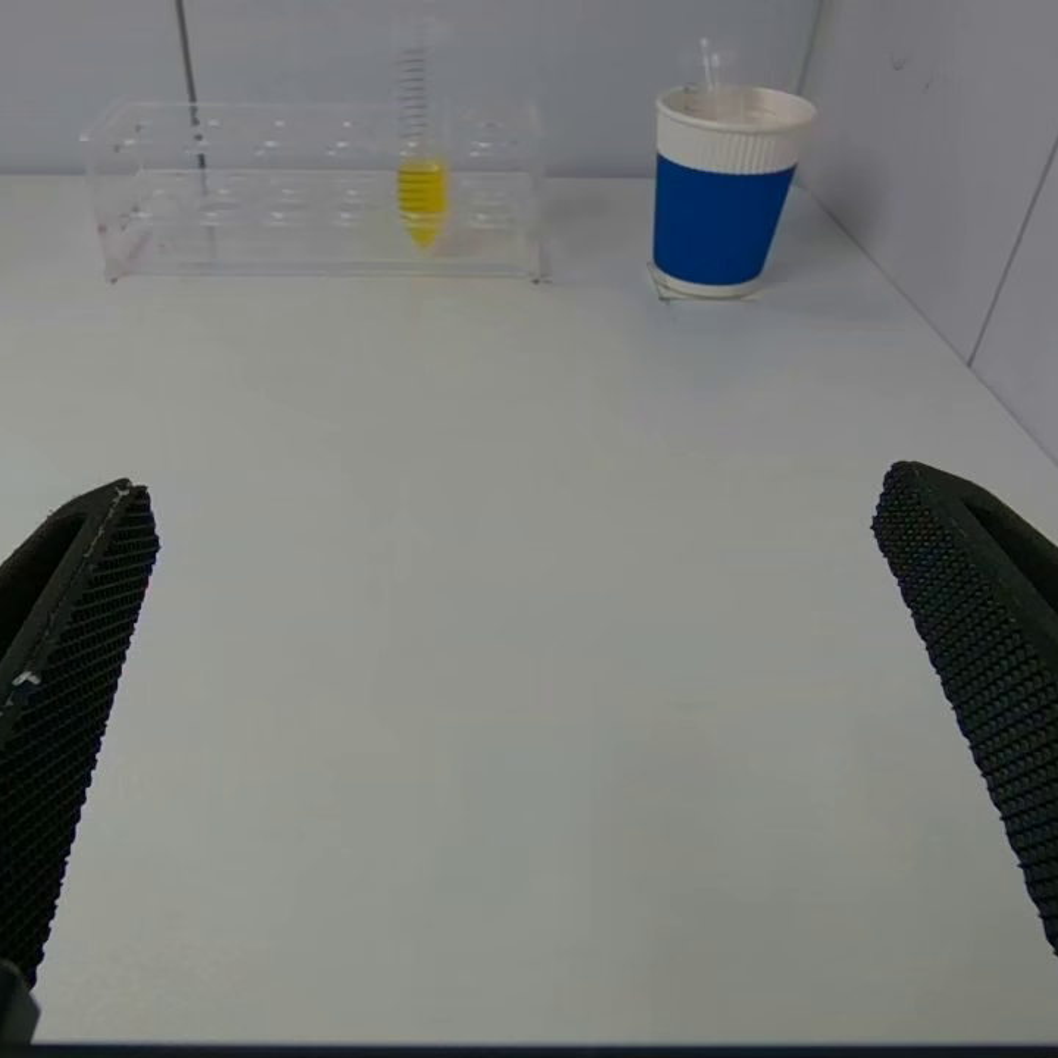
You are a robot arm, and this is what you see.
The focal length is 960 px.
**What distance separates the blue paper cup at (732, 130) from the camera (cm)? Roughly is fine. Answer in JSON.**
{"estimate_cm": 44}

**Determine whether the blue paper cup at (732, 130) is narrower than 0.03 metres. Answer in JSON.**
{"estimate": false}

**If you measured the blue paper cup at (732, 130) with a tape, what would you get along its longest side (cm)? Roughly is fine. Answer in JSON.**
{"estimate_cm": 11}

